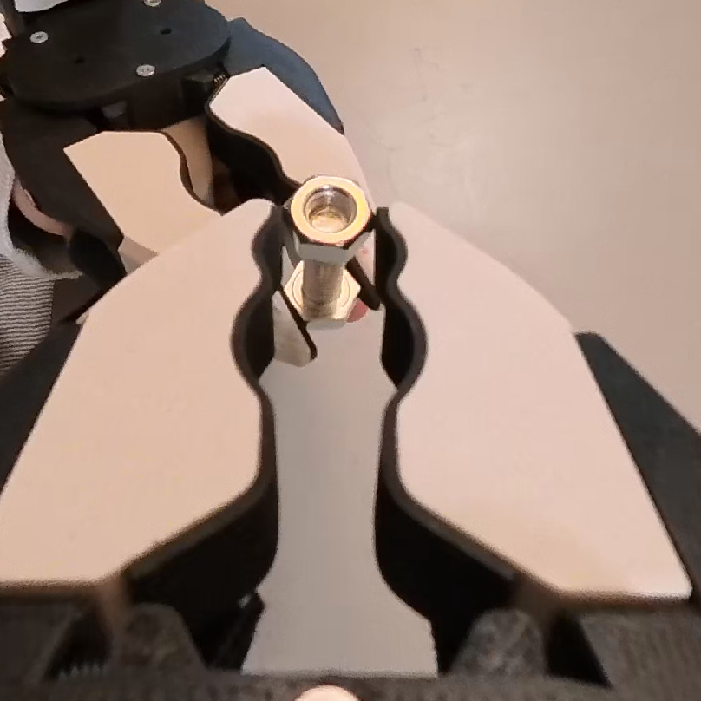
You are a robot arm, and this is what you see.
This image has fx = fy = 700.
[INFO] camera range to the spot at (360, 560): 0.29 meters
[INFO] camera range to the spot at (538, 480): 0.08 meters
[INFO] camera range to the spot at (343, 94): 0.38 meters
[INFO] camera range to the spot at (599, 384): 0.09 meters
[INFO] camera range to the spot at (116, 519): 0.07 meters
[INFO] camera range to the spot at (219, 511): 0.07 meters
